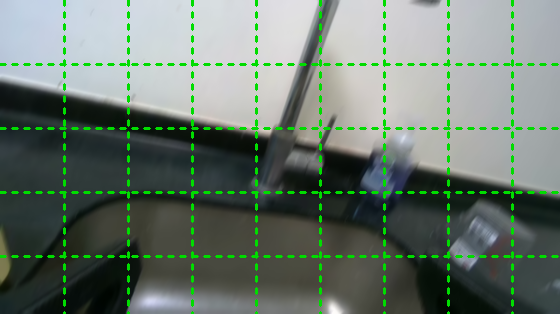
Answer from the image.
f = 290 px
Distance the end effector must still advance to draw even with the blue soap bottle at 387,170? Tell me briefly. Around 34.1 centimetres to go.
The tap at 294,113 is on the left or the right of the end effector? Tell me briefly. Going by the photo, right.
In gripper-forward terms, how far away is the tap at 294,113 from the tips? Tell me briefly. Approximately 29.5 centimetres.
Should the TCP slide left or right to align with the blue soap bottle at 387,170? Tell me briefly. From what I can see, right.
